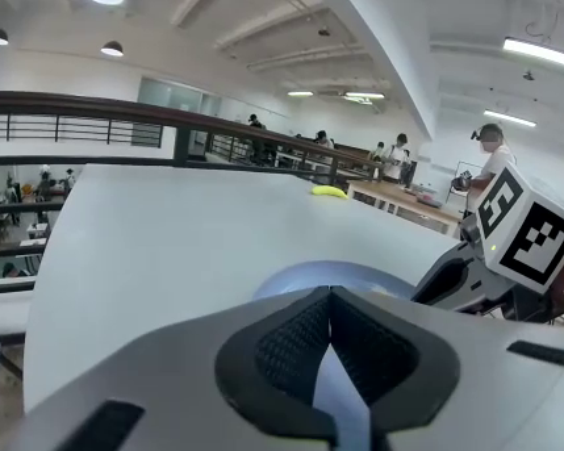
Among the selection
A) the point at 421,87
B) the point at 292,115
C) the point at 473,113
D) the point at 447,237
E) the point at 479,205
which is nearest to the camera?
the point at 479,205

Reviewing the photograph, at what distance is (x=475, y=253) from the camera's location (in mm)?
136

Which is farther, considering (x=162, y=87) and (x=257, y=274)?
(x=162, y=87)

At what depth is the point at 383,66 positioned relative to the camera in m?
1.69

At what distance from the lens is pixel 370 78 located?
4.12 meters

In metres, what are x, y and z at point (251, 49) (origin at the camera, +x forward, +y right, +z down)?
(4.448, -1.144, -4.955)

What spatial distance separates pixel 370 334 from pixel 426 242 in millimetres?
650

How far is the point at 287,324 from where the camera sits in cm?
7.8

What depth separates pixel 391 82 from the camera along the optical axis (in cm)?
200.8

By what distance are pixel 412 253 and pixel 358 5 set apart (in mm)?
1951

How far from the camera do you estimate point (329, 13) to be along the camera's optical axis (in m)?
2.25

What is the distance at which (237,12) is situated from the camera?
301.4cm

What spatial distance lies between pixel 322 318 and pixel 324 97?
6794mm

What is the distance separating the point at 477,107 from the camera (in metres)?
2.99

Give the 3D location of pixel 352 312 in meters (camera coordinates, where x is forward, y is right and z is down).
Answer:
(0.087, 0.031, 0.042)

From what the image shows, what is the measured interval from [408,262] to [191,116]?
1.01 metres

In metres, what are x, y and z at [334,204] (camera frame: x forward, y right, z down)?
(0.784, 0.212, -0.083)

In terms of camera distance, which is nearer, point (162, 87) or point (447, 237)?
point (447, 237)

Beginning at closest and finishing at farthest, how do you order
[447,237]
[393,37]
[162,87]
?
[447,237]
[393,37]
[162,87]

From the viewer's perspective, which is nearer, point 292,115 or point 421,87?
point 421,87

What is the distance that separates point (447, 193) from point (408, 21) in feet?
15.71

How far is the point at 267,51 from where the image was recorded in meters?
4.40

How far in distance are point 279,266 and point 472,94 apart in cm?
608.4
